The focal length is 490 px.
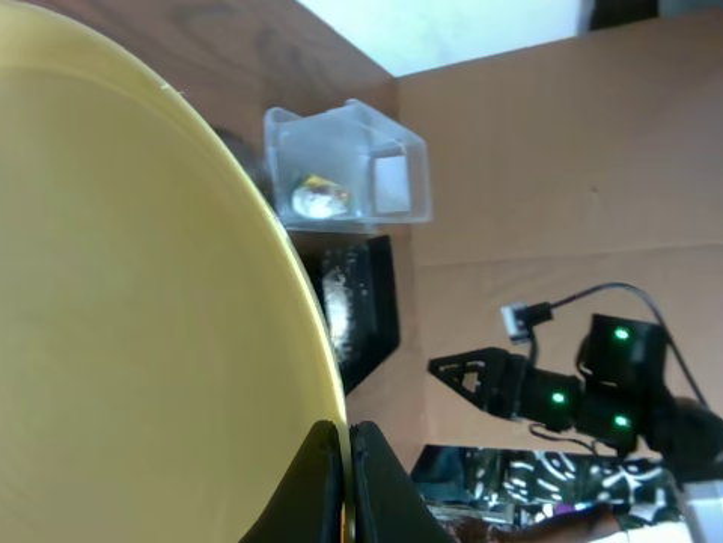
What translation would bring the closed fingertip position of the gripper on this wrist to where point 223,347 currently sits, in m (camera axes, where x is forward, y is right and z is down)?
(0.015, -0.026, -0.016)

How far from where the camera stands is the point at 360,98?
84.2 cm

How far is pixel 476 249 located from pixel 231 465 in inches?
37.96

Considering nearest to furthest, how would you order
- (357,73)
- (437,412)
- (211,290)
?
(211,290), (357,73), (437,412)

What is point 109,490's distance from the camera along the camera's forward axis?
0.384ft

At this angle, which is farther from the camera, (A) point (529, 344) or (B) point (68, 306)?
(A) point (529, 344)

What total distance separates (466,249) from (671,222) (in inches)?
14.53

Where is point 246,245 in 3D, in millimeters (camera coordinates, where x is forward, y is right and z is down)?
(106, -25, -6)

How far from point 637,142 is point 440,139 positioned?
1.200ft

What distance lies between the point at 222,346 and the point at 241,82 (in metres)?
0.467

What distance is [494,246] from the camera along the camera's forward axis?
3.346 feet

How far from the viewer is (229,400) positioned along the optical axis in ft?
0.366

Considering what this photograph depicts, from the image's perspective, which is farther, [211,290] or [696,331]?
[696,331]

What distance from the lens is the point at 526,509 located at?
4.519 feet

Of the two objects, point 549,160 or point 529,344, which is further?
point 549,160

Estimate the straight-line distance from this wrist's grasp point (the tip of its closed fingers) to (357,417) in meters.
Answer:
0.672

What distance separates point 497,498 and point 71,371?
149.9 cm

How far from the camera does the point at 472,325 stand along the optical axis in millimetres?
1046

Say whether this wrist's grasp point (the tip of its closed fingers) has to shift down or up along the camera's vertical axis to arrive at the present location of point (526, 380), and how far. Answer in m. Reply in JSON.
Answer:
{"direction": "down", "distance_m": 0.080}

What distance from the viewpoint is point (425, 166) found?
2.633ft

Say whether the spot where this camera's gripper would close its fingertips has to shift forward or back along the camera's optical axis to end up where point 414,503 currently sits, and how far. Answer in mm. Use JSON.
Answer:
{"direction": "back", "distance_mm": 31}

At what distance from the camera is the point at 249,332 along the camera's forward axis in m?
0.109

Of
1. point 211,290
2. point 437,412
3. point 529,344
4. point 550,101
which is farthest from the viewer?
point 437,412

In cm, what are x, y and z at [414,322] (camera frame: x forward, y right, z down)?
(106.5, 11.4, 10.9)

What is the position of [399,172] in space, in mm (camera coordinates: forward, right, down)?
(798, 61, -160)

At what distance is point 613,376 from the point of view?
0.486 m

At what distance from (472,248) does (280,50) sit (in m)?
0.594
